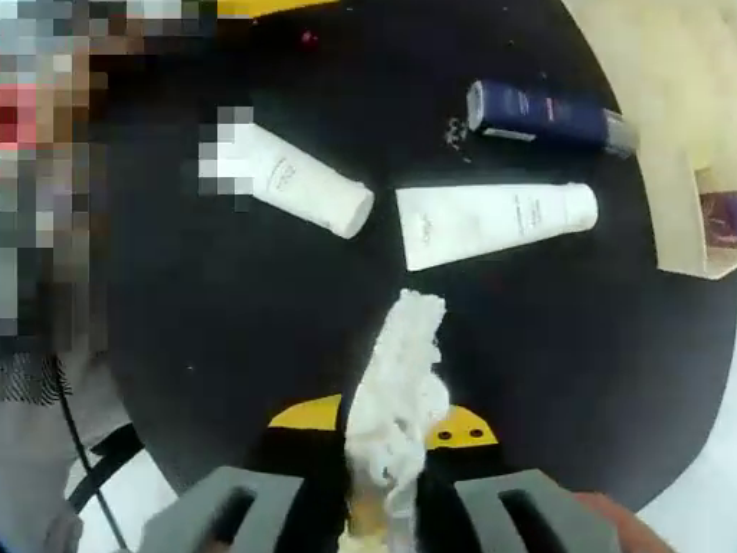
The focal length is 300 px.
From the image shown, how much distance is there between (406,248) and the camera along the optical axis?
6.53 inches

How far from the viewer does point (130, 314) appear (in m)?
0.182

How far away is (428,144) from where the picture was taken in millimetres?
160

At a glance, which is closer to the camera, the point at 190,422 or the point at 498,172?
the point at 498,172

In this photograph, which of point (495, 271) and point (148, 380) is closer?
point (495, 271)

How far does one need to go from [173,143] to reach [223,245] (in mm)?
87

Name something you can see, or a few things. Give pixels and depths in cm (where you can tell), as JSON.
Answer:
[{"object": "white bottle", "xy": [295, 185], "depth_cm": 14.3}, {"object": "drawer", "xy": [675, 187]}, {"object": "white tube", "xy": [495, 221], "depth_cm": 14.8}, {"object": "packet", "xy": [399, 360]}, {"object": "purple bottle", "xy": [736, 219]}, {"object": "blue bottle", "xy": [546, 115], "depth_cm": 12.7}]

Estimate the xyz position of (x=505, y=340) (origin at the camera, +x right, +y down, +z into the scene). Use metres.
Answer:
(0.084, 0.040, 0.171)

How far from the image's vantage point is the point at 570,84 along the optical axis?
0.147 metres

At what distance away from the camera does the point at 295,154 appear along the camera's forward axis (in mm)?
146

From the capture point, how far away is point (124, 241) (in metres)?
0.175

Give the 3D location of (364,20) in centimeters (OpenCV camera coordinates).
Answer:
(-0.5, -17.0, 15.0)

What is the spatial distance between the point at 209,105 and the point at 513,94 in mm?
190

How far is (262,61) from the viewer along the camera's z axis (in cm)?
15.7

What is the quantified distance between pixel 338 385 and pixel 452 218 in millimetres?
119

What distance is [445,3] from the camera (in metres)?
0.145

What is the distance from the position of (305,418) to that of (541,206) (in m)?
0.147

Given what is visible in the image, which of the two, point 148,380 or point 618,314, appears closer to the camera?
point 618,314
